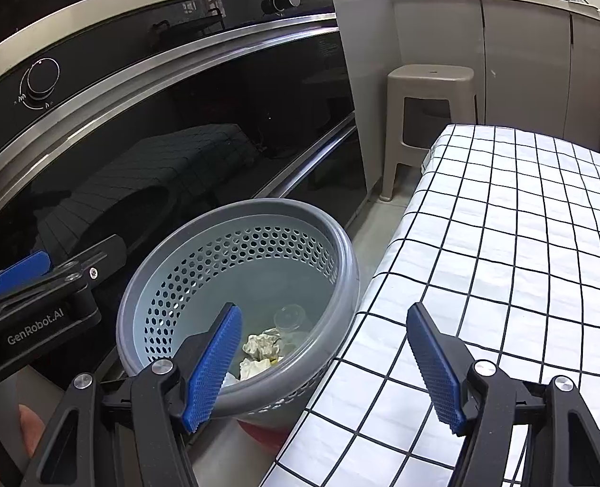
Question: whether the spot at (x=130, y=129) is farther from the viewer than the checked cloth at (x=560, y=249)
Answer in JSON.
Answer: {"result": true}

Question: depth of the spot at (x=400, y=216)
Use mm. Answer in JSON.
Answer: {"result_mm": 978}

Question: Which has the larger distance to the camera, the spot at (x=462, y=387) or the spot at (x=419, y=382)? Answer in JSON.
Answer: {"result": "spot at (x=419, y=382)"}

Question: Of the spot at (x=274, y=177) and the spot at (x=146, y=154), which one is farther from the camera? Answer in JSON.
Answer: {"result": "spot at (x=274, y=177)"}

